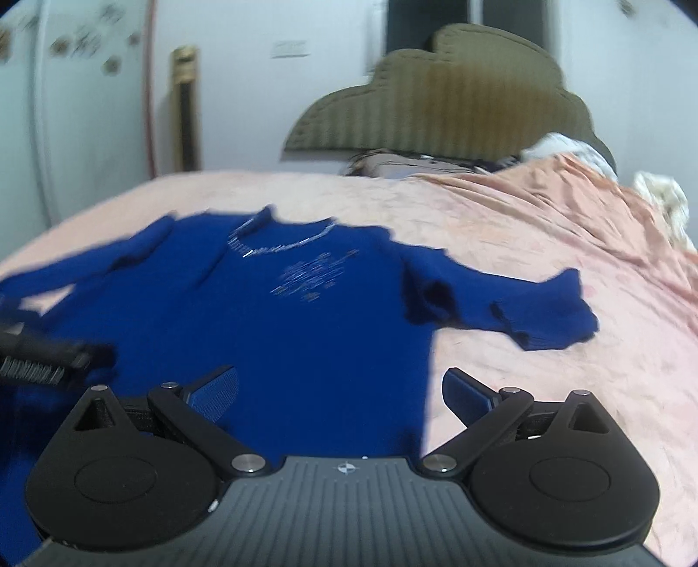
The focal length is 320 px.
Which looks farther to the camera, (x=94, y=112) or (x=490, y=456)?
(x=94, y=112)

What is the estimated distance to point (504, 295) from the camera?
11.76 inches

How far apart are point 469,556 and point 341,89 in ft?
5.445

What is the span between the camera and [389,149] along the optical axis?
1.476 meters

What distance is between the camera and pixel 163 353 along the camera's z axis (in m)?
0.214

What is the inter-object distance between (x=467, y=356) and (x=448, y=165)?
138.8cm

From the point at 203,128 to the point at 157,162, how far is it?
334 mm

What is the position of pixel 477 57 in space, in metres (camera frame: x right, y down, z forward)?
(0.659, -1.170, 1.210)

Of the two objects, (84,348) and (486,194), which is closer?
(84,348)

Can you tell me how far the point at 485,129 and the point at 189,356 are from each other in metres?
1.716

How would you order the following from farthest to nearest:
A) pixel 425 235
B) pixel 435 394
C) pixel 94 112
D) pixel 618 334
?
pixel 94 112
pixel 425 235
pixel 618 334
pixel 435 394

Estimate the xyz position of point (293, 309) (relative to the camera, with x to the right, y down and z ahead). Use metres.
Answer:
(-0.045, 0.016, 0.280)

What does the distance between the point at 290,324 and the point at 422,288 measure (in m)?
0.119

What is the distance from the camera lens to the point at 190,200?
0.558 m

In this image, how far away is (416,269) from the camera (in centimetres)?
31.4

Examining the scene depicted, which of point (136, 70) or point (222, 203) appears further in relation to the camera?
point (136, 70)

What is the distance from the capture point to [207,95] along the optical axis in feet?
4.278

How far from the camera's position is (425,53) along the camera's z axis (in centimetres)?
121.8

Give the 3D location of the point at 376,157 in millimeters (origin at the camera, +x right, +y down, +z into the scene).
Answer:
(138, -592, 1341)

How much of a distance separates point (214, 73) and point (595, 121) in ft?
7.275

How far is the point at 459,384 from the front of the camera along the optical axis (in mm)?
112

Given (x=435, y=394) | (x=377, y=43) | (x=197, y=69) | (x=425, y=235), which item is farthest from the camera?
(x=377, y=43)

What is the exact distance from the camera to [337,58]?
126.8 cm
